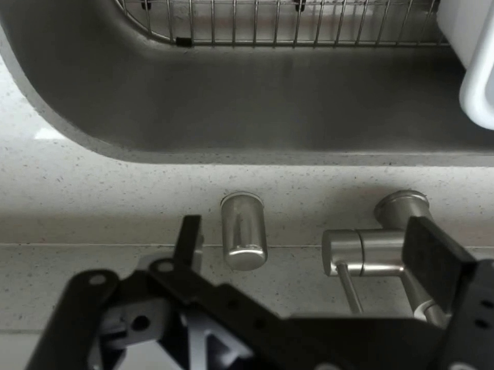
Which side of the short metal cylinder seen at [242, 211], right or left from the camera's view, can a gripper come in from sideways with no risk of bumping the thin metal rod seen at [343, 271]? left
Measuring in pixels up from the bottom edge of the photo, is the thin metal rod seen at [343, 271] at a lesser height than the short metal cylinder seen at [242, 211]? yes
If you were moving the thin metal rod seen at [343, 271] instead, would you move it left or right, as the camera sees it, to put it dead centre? left
